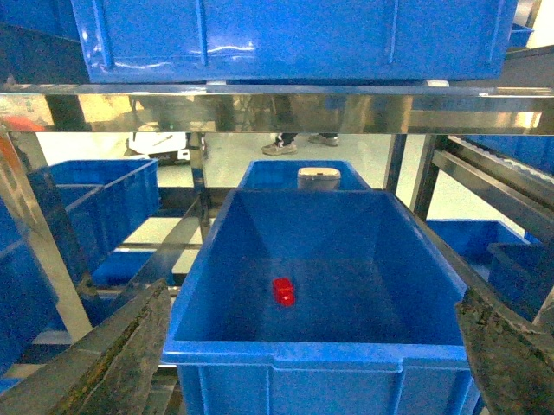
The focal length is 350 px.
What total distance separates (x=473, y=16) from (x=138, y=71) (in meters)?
0.33

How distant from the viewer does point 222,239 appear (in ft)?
1.93

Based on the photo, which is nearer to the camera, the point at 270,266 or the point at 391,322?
the point at 391,322

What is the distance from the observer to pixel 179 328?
0.36 m

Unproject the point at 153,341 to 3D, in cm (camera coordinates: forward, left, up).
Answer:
(8.7, 3.2, -3.2)

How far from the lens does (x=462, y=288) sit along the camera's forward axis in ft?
1.39

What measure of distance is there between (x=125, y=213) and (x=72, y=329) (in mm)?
489

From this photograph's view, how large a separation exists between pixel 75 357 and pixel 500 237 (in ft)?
5.31

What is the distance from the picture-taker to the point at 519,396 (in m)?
0.08

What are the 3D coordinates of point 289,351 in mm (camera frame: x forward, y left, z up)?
(327, -8, -128)

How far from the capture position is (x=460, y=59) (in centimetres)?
33.9

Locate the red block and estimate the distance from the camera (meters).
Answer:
[282, 290], 0.660 meters

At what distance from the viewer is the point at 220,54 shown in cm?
34.2

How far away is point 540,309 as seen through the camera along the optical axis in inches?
20.72

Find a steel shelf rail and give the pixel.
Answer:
(277,109)

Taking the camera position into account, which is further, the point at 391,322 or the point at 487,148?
the point at 487,148

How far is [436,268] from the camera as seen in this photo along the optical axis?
482 mm

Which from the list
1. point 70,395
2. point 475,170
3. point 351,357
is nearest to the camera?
point 70,395
